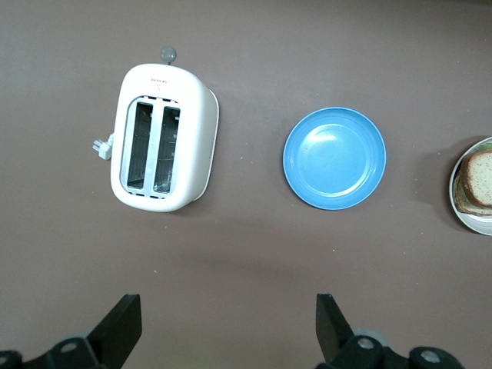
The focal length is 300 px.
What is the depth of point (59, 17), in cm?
58.3
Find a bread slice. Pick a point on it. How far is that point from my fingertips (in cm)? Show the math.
Where the fingertips would meet: at (229, 300), depth ≈ 16.4 cm
Bread slice: at (475, 171), depth ≈ 53.6 cm
Ahead = object depth − fingertip depth = 53.6 − 16.4 = 37.2 cm
Right of the fingertips ≈ 42.2 cm
Down from the fingertips ≈ -9.3 cm
Distance = √(ahead² + right² + down²) = √(37.2² + 42.2² + (-9.3)²) = 57.0 cm
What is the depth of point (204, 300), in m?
0.643
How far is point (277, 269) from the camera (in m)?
0.629
